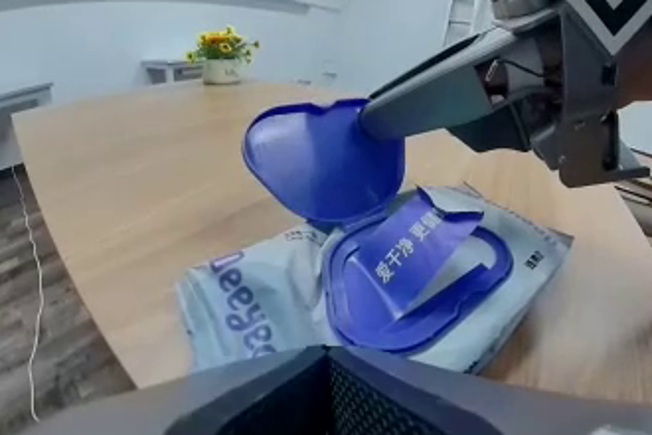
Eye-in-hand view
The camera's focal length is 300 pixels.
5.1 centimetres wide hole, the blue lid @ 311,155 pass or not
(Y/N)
N
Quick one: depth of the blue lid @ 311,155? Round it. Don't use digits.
seventeen centimetres
